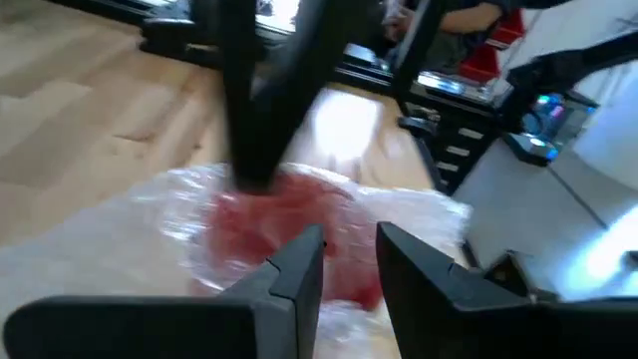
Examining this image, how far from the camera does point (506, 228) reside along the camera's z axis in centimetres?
168.2

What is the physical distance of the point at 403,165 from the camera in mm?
431

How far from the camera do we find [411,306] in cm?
7.0

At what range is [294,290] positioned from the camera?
63 mm

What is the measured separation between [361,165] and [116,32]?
42.9 centimetres

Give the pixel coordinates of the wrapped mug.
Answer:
[289,229]

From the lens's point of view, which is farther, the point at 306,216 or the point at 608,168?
the point at 608,168

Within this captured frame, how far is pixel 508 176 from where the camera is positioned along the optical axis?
2.182 m

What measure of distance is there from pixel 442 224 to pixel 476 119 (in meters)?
0.559

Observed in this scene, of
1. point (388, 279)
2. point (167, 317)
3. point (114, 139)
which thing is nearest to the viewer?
point (167, 317)

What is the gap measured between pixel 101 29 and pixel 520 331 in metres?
0.625

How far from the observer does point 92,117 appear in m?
0.324

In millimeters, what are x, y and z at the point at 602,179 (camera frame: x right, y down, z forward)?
(2300, -33, 2615)

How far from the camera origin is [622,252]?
1812 mm

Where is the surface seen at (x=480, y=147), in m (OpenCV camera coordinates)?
(0.326, -0.074, 0.659)

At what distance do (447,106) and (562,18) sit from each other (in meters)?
2.596

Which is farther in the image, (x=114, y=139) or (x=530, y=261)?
(x=114, y=139)

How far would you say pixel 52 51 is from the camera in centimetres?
39.5
